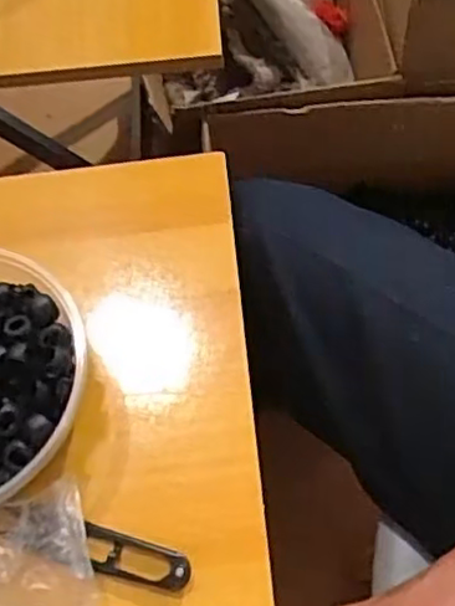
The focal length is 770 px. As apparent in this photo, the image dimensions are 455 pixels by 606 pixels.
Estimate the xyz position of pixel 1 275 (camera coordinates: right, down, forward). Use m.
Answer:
(-0.125, -0.017, 0.441)

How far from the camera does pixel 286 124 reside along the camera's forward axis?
867mm

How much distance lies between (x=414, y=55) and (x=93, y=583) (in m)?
0.662

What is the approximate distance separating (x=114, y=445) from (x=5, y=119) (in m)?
0.515

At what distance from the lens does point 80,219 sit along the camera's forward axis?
0.498 m

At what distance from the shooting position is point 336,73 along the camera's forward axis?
0.996 meters

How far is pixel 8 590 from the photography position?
15.87 inches

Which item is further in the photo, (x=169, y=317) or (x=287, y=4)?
(x=287, y=4)

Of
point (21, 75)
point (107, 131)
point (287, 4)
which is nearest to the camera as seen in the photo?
point (21, 75)

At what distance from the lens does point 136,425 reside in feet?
1.456

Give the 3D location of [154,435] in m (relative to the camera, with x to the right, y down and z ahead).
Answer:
(-0.040, 0.073, 0.440)

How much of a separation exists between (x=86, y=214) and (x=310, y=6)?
619mm

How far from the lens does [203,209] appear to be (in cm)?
49.2

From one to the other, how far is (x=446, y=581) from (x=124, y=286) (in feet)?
0.824

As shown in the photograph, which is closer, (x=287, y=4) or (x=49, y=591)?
(x=49, y=591)

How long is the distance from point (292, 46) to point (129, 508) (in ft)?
2.390

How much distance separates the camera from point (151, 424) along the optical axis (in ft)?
1.457

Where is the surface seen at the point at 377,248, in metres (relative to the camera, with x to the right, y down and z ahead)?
(0.100, -0.037, 0.506)

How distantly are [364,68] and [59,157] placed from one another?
1.415ft

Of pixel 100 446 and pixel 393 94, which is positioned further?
pixel 393 94

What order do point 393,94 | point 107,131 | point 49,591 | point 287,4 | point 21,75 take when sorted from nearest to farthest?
point 49,591, point 21,75, point 393,94, point 287,4, point 107,131

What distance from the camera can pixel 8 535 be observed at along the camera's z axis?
42.1 centimetres

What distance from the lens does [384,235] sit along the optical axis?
521 mm
